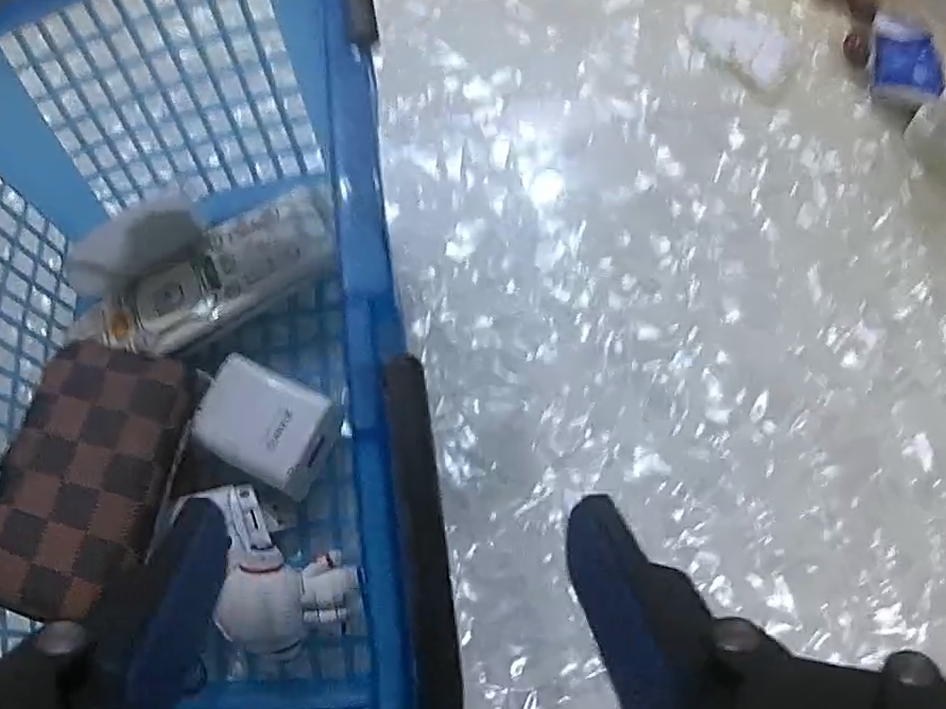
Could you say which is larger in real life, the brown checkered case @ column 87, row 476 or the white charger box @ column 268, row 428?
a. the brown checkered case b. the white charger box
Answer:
a
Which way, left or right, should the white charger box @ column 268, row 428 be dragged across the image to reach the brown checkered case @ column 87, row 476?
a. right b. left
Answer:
b
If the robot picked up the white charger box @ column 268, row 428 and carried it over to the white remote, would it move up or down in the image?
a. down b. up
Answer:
b
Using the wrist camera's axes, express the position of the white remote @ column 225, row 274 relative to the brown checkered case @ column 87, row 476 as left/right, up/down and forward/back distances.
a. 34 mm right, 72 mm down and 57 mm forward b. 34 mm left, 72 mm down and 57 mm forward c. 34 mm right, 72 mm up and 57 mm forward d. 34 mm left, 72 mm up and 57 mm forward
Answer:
c
